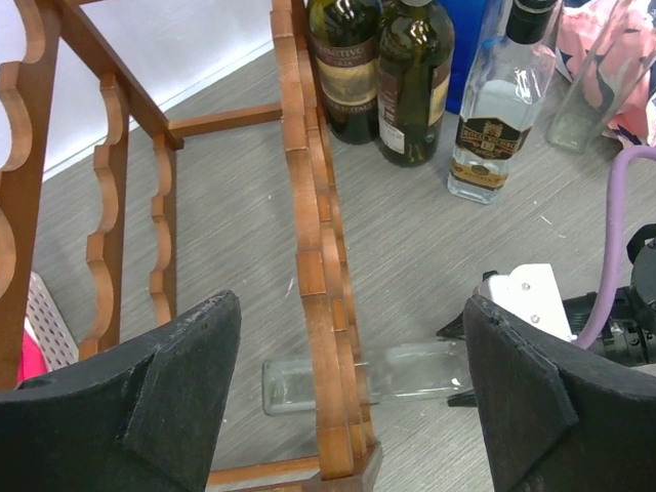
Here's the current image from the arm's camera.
Measuring x from the photo's centre, increasing to the right, is the black cap at (525, 31)'s horizontal error positive or negative? positive
If the black cap at (525, 31) were shoved to the left across the picture, would it head toward the edge or the middle? the middle
